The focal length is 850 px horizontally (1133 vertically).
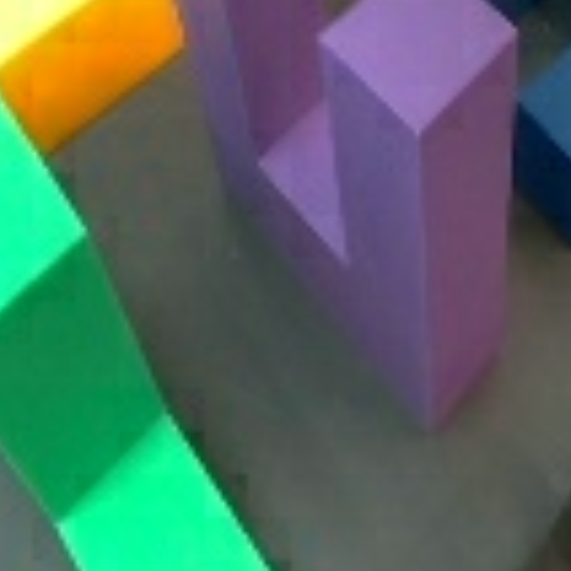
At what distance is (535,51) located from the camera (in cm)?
29.7

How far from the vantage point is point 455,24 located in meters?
0.17

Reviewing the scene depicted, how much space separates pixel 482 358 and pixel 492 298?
0.02m

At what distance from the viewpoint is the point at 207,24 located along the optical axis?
0.750ft

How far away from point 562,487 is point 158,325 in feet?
0.42

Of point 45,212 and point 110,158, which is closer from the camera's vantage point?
point 45,212

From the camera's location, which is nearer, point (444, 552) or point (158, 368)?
point (444, 552)

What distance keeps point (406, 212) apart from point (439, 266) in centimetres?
1.7

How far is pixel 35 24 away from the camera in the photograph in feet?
0.94

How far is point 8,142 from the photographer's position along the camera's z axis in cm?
17.6

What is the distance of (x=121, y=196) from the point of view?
29.9cm

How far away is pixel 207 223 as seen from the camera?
0.945ft

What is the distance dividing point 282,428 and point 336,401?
0.055 ft

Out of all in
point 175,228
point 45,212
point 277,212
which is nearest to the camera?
point 45,212

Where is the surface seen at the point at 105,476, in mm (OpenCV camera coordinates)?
(-40, 32, 204)

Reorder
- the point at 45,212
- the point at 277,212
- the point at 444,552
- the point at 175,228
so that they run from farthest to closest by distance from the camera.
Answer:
the point at 175,228, the point at 277,212, the point at 444,552, the point at 45,212

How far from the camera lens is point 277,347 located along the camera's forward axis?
26.4 centimetres

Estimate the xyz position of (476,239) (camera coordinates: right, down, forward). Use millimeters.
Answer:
(46, -8, 201)

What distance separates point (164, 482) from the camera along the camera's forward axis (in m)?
0.20

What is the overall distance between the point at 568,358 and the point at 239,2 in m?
0.12

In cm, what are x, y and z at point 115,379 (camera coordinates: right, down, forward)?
(-3.6, 1.5, 19.0)

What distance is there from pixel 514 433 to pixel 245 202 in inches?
4.08

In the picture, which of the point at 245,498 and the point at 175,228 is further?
the point at 175,228
